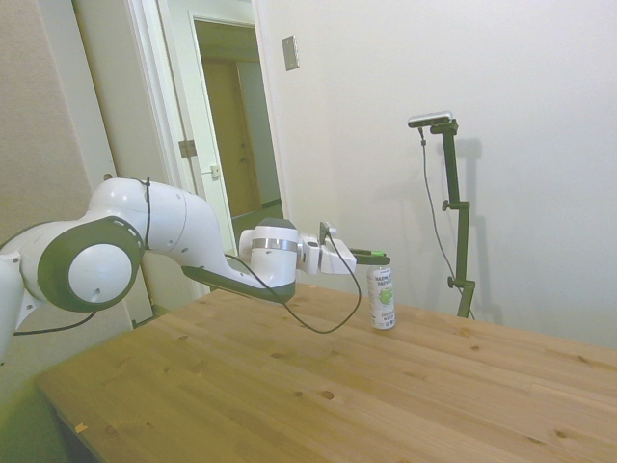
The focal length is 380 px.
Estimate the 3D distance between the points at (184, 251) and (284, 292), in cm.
22.2
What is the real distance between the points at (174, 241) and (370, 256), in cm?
46.1
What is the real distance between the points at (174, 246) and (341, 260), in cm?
35.0
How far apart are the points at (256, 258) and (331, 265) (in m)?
0.160
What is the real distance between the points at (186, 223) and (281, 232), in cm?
21.7
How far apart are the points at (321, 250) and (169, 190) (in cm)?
34.5
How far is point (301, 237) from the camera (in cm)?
86.9
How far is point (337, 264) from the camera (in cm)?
81.0
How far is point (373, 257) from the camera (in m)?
0.890
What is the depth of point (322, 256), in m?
0.818
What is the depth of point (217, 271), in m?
0.660
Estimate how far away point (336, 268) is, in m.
0.812
